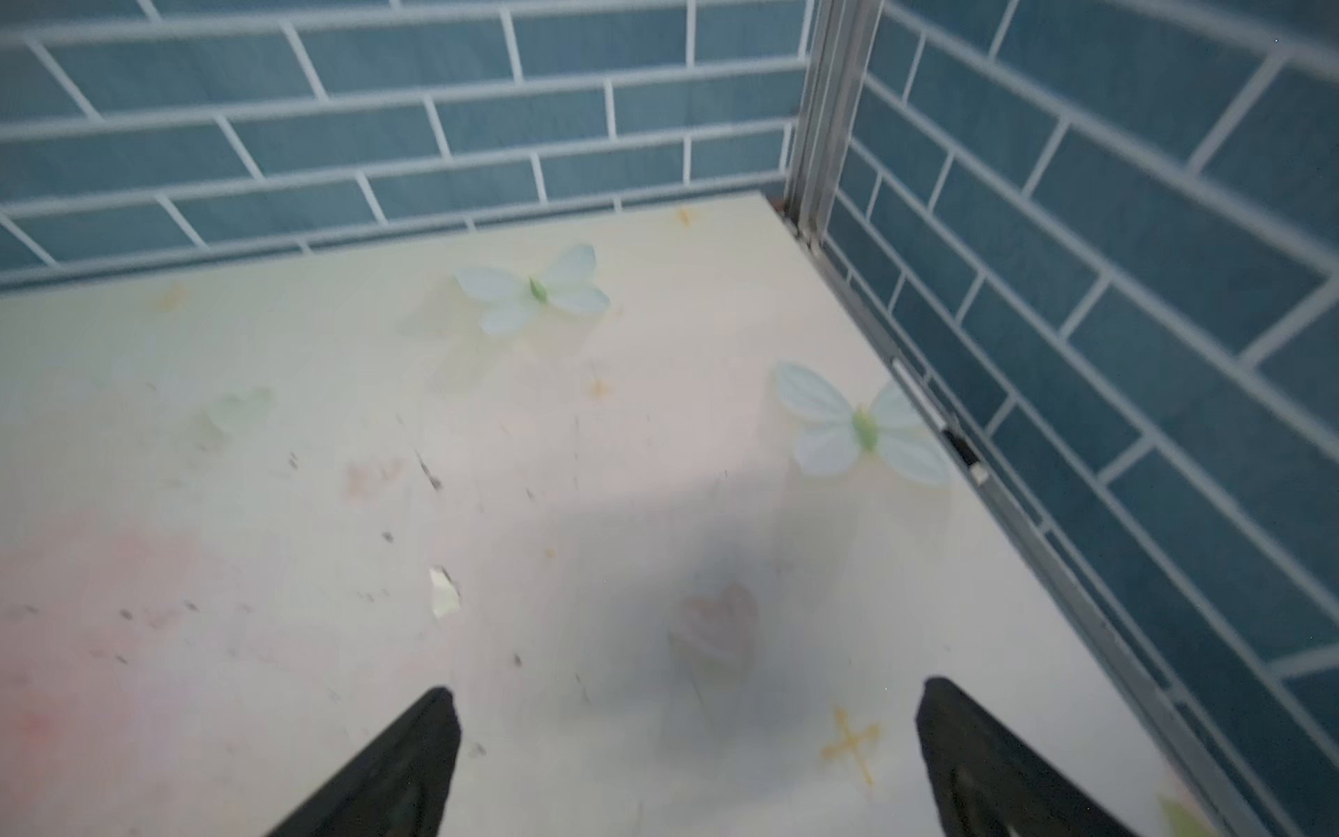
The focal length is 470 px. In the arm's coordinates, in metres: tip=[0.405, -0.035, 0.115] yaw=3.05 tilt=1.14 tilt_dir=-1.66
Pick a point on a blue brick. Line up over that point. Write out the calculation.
Blue brick: at (1206, 266)
Where the gripper would land: (669, 761)
Error right in the picture ≈ 0.224 m
Error up in the picture ≈ 0.157 m
Picture right, in the arm's axes = (cos(yaw), sin(yaw)) = (cos(3.05), sin(3.05)) = (-0.996, 0.091)
Picture up, in the arm's axes = (-sin(yaw), cos(yaw)) = (-0.091, -0.996)
Move = error right × picture right + error up × picture up = 0.224 × (-0.996, 0.091) + 0.157 × (-0.091, -0.996) = (-0.237, -0.136) m
Goal = tip + move = (0.405, -0.035) + (-0.237, -0.136) = (0.168, -0.171) m
Distance to move = √((-0.237)² + (-0.136)²) = 0.273 m
Already lined up (within 0.02 m)? 0.273 ≥ 0.02, so no
